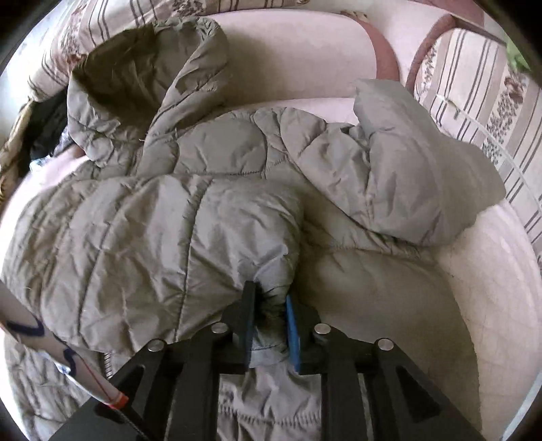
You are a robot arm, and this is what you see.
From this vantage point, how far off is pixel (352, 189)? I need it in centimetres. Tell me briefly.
Pixel (352, 189) lies at roughly 14.8 centimetres from the camera.

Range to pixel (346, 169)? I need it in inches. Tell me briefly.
The distance from the camera to pixel (346, 169) is 6.1 inches.

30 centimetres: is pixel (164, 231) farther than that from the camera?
nope

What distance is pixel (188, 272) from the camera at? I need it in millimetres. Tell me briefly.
In camera coordinates, pixel (188, 272) has a depth of 116 millimetres.

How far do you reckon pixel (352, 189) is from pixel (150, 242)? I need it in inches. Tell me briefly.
The real-world distance between pixel (352, 189) and pixel (150, 242) is approximately 6.0 inches.

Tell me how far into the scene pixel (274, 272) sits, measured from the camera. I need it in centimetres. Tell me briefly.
From the viewpoint of this photo, pixel (274, 272) is 10.7 centimetres away.

